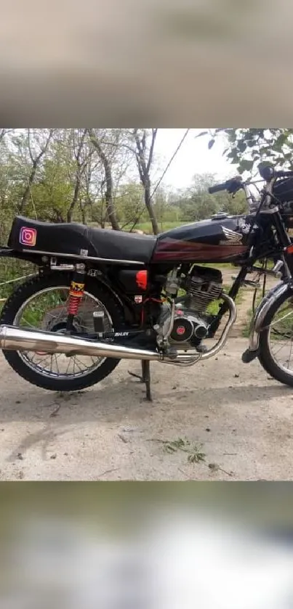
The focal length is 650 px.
- Tell me the distance between the camera and the black motorcycle seat near (79, 240). I need it in meters.
= 3.12
- Tell me the distance between the camera and the black fuel tank near (205, 241). I need it in meters.
= 3.15
- Tell me the distance between the camera and the engine block near (203, 287). I need it in meters.
= 3.28
- Tell me the distance between the camera and the point at (95, 278). I need it in meters.
= 3.25
- Tell me the distance between the camera and the point at (136, 335). I need it in meters.
= 3.29
- Tell me the distance between the camera and the point at (98, 195). I need it in meters.
= 4.86
- Depth to the point at (215, 245), please. I need it in meters.
= 3.17
- What's the spatial distance between the point at (215, 245) and the engine block near (203, 287)? I need it in meters.
= 0.24
